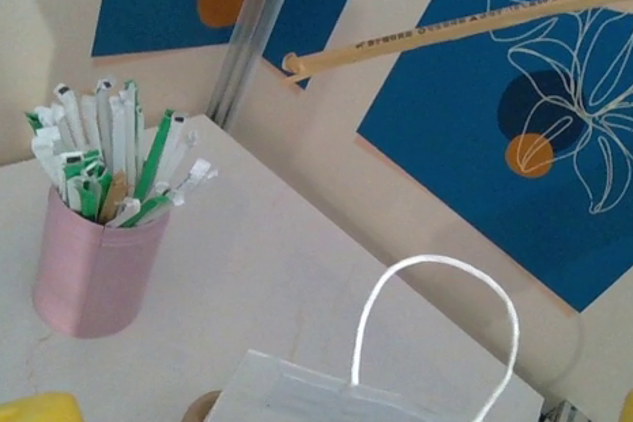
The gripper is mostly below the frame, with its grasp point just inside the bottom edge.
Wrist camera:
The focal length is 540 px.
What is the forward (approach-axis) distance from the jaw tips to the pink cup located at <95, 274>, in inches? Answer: Looks like 13.1 inches.
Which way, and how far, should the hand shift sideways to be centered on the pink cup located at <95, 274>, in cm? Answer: Around 22.1 centimeters left.
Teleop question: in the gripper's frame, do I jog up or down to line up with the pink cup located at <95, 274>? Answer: Move the gripper down.
